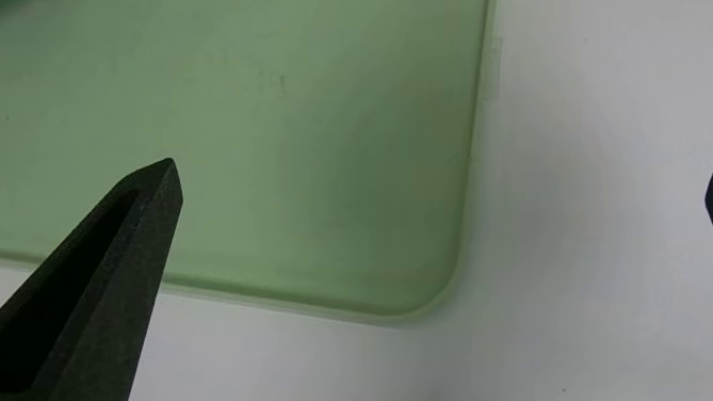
Seen from the camera, of the point at column 149, row 373 and the point at column 27, row 306 the further one is the point at column 149, row 373.
Seen from the camera, of the point at column 187, row 129 and the point at column 107, row 297 the further one is the point at column 187, row 129.
Seen from the camera, of the point at column 399, row 357 and the point at column 87, row 199 the further one is the point at column 87, row 199.
The distance from the camera to the point at column 342, row 103 is 14 inches.
The real-world distance between the point at column 342, row 103 and the point at column 187, row 129 is approximately 4 inches.
